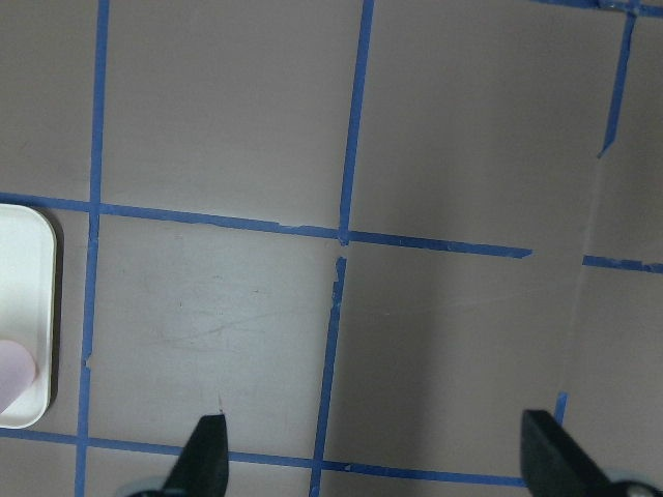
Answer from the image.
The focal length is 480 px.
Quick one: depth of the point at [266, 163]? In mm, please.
460 mm.
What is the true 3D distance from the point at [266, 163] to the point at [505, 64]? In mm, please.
243 mm.
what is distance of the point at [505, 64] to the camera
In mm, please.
452 mm.
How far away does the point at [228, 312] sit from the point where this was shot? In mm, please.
476 mm.
